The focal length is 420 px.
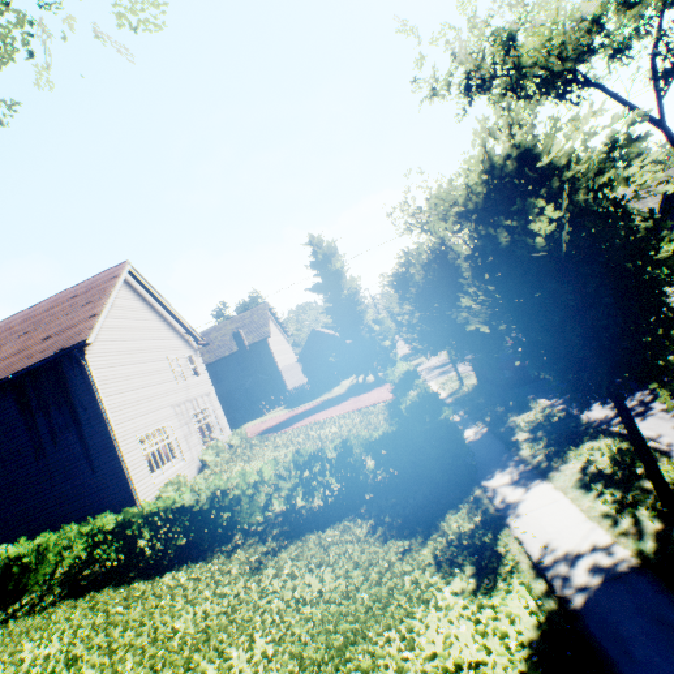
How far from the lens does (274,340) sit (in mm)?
46686

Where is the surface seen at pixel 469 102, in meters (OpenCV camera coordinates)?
(9.38, -16.62, 28.50)

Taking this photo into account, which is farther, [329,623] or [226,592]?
[226,592]

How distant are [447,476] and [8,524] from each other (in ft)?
55.7

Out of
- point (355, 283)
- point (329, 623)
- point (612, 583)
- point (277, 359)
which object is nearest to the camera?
point (612, 583)

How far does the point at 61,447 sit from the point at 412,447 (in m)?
13.6

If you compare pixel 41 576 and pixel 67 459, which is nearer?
pixel 41 576

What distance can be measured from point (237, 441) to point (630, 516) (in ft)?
69.8

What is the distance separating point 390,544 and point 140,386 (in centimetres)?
1434

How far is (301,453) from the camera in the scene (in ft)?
38.1

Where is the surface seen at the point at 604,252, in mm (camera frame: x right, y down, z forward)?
(3198, -1029, 4992)

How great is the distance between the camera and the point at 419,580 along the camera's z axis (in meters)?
7.22

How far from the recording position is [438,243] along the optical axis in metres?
13.2

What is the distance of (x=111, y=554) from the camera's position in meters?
11.9

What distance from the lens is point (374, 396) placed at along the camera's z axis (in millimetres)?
28951

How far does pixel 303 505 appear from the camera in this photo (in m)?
12.1

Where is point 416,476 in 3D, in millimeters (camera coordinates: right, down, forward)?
(2161, 3764, 11737)

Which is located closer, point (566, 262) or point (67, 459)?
point (566, 262)

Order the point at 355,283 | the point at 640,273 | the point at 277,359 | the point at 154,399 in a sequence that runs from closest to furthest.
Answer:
the point at 640,273
the point at 154,399
the point at 355,283
the point at 277,359

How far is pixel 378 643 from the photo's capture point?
20.1 feet

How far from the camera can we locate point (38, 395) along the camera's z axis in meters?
16.3

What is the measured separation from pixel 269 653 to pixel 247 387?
127ft

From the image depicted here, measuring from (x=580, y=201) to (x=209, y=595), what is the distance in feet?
31.7
